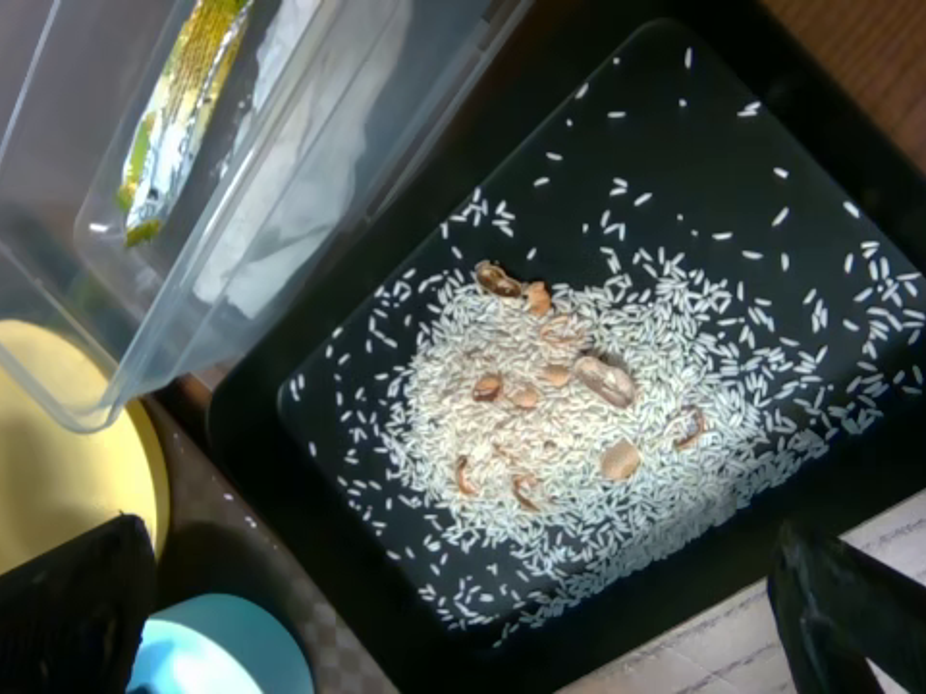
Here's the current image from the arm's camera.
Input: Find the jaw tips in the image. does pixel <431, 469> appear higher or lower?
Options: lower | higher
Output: higher
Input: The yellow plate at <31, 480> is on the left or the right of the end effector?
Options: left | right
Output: left
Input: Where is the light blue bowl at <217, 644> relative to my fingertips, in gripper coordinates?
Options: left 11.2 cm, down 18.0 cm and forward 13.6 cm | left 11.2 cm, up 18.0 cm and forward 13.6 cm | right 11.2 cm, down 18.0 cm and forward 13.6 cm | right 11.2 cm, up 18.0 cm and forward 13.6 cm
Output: left 11.2 cm, down 18.0 cm and forward 13.6 cm
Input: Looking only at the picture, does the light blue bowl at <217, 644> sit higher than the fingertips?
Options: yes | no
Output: no
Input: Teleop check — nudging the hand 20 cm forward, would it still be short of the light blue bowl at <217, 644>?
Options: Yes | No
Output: No
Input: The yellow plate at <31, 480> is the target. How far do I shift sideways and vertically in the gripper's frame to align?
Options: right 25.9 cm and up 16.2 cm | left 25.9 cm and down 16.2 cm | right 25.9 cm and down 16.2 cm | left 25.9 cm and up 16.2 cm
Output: left 25.9 cm and down 16.2 cm
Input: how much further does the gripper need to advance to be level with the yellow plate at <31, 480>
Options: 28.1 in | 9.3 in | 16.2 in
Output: 9.3 in
